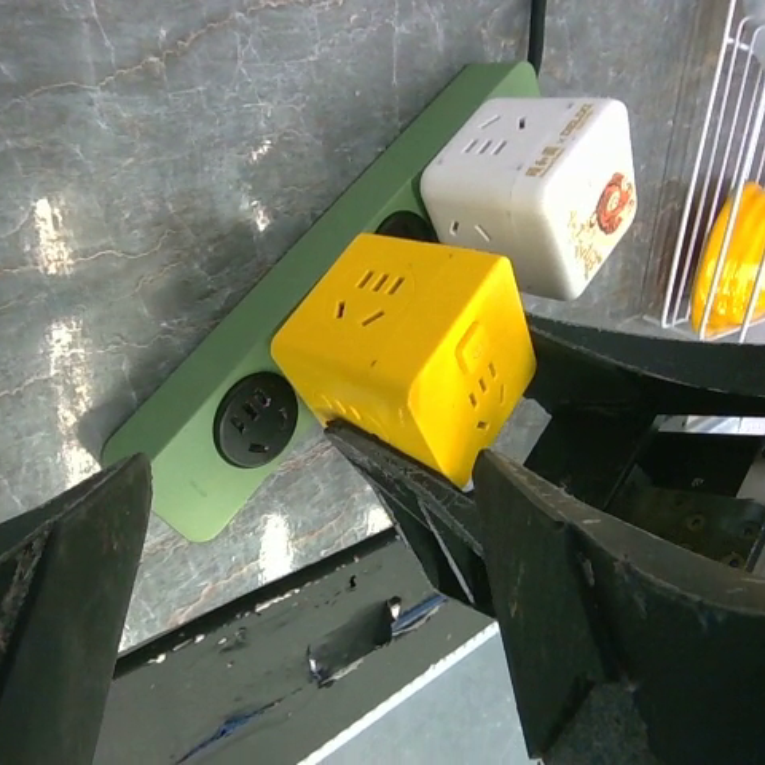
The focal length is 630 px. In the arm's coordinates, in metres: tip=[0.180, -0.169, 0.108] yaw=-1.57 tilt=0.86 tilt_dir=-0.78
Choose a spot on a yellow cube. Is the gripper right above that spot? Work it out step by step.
Yellow cube: at (407, 346)
Spot straight below the gripper: (133, 371)
Error right in the image ≈ 0.047 m
Error up in the image ≈ 0.018 m
Image right, in the arm's axes = (cos(yaw), sin(yaw)) = (cos(-1.57), sin(-1.57)) = (0.001, -1.000)
Image up, in the arm's axes = (-sin(yaw), cos(yaw)) = (1.000, 0.001)
Move = error right × image right + error up × image up = 0.047 × (0.001, -1.000) + 0.018 × (1.000, 0.001) = (0.018, -0.047) m
Target = tip + move = (0.180, -0.169) + (0.018, -0.047) = (0.198, -0.216) m
Length of the move = √(0.018² + (-0.047)²) = 0.050 m
Lined up (within 0.02 m)? 0.050 ≥ 0.02, so no
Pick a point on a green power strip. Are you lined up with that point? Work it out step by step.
Green power strip: at (201, 490)
Spot straight below the gripper: (133, 371)
Error right in the image ≈ 0.010 m
Error up in the image ≈ -0.040 m
Image right, in the arm's axes = (cos(yaw), sin(yaw)) = (cos(-1.57), sin(-1.57)) = (0.001, -1.000)
Image up, in the arm's axes = (-sin(yaw), cos(yaw)) = (1.000, 0.001)
Move = error right × image right + error up × image up = 0.010 × (0.001, -1.000) + (-0.040) × (1.000, 0.001) = (-0.040, -0.010) m
Target = tip + move = (0.180, -0.169) + (-0.040, -0.010) = (0.140, -0.179) m
Length of the move = √((-0.040)² + (-0.010)²) = 0.041 m
Lined up (within 0.02 m)? 0.041 ≥ 0.02, so no
